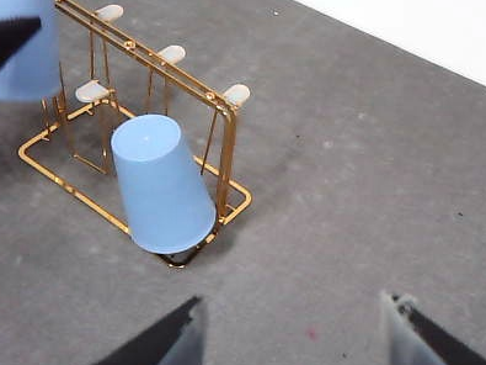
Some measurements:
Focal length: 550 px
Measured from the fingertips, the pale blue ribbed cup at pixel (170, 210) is 34.8 centimeters away.
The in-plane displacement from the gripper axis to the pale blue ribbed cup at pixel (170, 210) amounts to 11.2 centimeters left and 10.1 centimeters down.
